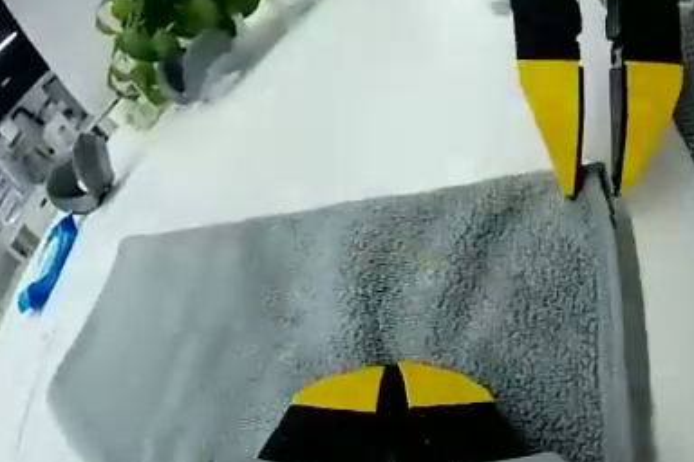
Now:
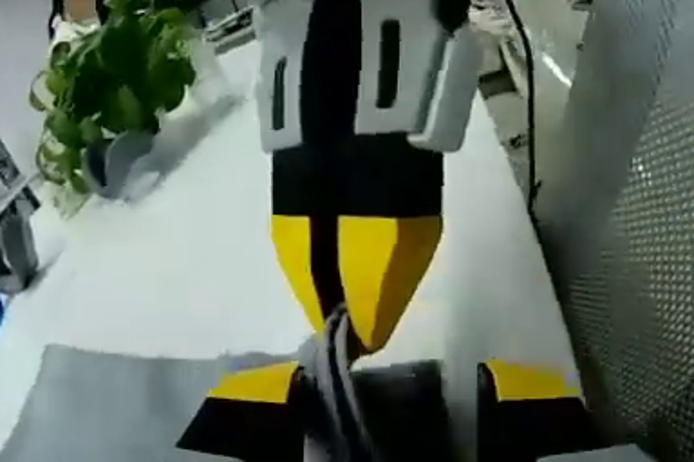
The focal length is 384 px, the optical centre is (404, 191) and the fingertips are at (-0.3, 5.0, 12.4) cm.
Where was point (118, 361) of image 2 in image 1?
[205, 233]
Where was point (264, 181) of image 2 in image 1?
[363, 59]
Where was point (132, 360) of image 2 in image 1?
[221, 227]
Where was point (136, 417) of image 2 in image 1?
[226, 284]
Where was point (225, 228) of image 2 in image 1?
[319, 100]
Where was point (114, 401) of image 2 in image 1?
[201, 275]
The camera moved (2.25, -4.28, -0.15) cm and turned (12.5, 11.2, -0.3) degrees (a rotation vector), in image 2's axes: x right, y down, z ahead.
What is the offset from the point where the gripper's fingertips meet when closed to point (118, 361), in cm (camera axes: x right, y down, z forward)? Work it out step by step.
In image 1: (205, 233)
Lens distortion: too large to triangulate
Depth ≈ 20.1 cm
Right of the camera ≈ -21.0 cm
Down from the camera ≈ 12.5 cm
Offset = (right, down, depth) − fingertips = (-21.0, 12.5, 20.1) − (-0.3, 5.0, 12.4) = (-20.7, 7.5, 7.7) cm
Would the fingertips close on that exact spot? no
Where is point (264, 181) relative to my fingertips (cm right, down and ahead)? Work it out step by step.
In image 1: (363, 59)
Lens distortion: too large to triangulate
Depth ≈ 34.8 cm
Right of the camera ≈ -13.3 cm
Down from the camera ≈ -1.0 cm
Offset = (right, down, depth) − fingertips = (-13.3, -1.0, 34.8) − (-0.3, 5.0, 12.4) = (-13.0, -6.0, 22.4) cm
Would the fingertips close on that exact spot? no
